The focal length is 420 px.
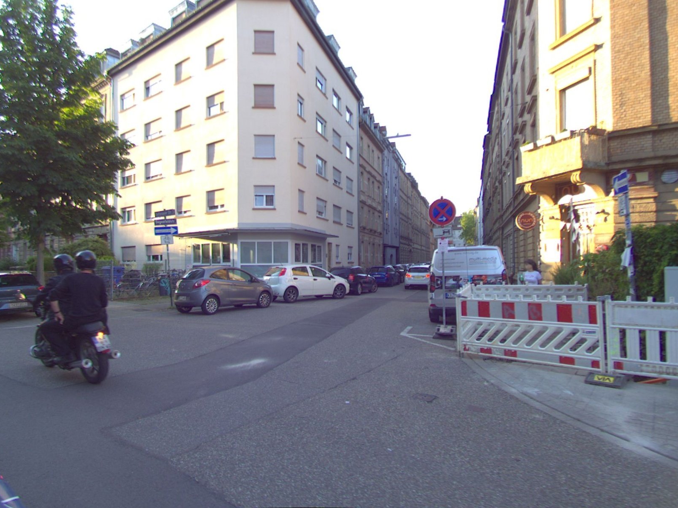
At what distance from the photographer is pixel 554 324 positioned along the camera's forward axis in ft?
20.5

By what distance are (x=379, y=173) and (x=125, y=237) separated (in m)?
28.4

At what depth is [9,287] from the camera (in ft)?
38.6

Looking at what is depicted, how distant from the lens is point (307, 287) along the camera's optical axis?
55.8 feet

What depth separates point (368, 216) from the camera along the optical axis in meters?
42.7

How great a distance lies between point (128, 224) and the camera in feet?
102

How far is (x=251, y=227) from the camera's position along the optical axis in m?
23.1

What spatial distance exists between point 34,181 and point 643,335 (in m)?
17.2

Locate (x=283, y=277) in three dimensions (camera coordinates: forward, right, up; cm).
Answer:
(1646, -219, -89)

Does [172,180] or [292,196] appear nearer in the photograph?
[292,196]

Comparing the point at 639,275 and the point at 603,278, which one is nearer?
the point at 639,275

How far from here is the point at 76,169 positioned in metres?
14.8

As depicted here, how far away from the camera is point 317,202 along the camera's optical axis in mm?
28238

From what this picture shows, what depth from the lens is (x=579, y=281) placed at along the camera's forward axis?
9799 millimetres

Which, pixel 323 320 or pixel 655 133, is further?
pixel 655 133

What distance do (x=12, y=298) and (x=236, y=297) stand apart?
21.1ft

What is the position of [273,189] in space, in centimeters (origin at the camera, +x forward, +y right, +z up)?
(2343, -366, 348)

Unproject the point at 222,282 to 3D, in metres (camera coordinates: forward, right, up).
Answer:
(13.21, -3.70, -0.88)

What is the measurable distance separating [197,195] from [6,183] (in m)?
12.7

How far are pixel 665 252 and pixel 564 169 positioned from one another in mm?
7215

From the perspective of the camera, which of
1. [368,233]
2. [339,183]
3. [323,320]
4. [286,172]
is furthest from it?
[368,233]

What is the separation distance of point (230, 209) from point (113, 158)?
8.51m

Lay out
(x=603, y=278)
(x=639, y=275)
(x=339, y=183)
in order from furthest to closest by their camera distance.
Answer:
1. (x=339, y=183)
2. (x=603, y=278)
3. (x=639, y=275)
